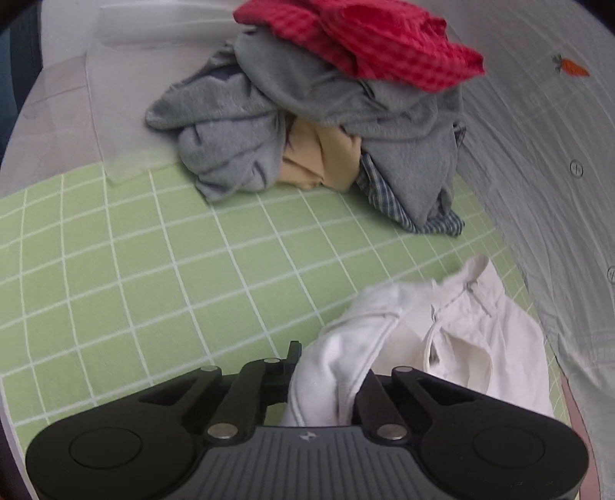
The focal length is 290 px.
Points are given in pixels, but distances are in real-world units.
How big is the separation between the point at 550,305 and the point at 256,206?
511 millimetres

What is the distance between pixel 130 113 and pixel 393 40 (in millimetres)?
288

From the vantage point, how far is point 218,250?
0.736 ft

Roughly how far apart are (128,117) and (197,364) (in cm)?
28.5

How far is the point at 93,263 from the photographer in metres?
0.179

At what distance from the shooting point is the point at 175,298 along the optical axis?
196 mm

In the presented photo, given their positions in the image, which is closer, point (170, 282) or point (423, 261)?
point (170, 282)

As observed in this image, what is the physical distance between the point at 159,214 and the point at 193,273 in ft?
0.210

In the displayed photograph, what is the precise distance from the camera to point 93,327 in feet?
0.533

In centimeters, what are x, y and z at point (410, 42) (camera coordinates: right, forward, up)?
(8.3, 15.8, 18.6)

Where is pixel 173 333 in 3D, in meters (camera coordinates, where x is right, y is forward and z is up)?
(-0.093, 0.185, -0.038)

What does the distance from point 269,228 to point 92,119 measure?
0.865 ft

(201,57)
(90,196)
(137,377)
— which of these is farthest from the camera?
(201,57)

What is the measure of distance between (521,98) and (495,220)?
242mm

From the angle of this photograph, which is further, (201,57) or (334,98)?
(201,57)

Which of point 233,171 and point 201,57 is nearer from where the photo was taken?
point 233,171

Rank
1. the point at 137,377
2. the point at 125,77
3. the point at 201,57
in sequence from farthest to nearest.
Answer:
the point at 201,57 → the point at 125,77 → the point at 137,377

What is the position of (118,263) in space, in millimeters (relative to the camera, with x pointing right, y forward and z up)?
(-143, 188, 12)

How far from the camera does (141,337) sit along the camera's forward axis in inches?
6.88

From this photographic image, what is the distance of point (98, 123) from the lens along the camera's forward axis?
0.753 feet

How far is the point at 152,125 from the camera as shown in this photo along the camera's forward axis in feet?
0.801

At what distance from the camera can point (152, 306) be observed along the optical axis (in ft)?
0.613

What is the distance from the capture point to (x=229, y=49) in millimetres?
213
